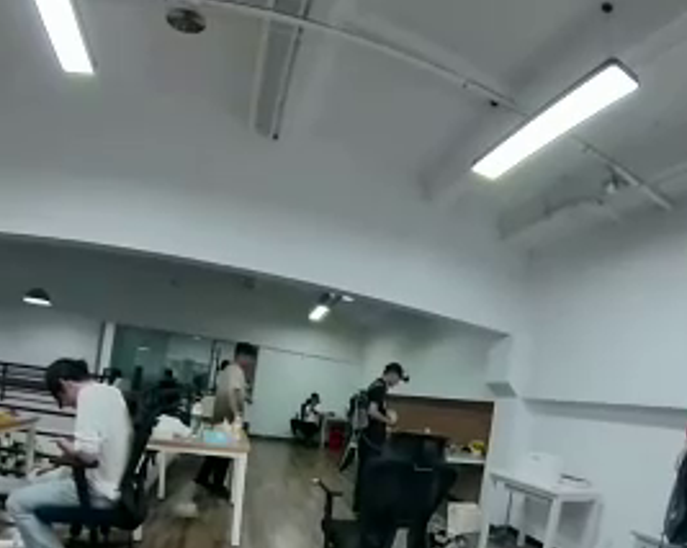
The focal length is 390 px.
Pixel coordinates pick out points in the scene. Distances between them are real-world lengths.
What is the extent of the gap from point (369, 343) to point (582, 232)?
130.36 inches

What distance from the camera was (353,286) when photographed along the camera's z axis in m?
3.391

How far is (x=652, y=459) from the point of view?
2.032 metres

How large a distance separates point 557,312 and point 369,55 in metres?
2.649

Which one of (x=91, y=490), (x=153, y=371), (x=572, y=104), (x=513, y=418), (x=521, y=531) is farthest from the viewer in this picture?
(x=153, y=371)

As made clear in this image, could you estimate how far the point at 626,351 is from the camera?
2.519 metres

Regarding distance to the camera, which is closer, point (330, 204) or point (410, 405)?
point (330, 204)

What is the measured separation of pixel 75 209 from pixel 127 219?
447mm

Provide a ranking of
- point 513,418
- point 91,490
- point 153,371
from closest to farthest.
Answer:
point 91,490 → point 513,418 → point 153,371

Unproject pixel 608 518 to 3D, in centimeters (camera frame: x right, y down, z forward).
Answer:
(205.7, 174.6, 214.5)

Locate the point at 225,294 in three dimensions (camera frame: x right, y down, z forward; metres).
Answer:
(-1.633, 0.238, 5.438)

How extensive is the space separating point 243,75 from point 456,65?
1.548 m

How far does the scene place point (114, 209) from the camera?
10.089ft

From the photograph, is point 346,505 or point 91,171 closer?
point 91,171

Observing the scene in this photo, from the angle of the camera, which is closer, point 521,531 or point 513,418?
point 521,531

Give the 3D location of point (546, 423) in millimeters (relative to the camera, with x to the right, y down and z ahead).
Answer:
(1923, 1312, 3153)

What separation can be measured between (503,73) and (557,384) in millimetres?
2556

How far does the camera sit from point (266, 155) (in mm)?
3504

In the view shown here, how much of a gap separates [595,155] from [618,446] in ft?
7.012

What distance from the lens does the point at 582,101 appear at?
176.5cm

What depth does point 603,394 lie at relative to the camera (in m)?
2.601

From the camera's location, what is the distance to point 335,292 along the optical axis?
134.42 inches

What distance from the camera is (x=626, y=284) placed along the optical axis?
2706mm
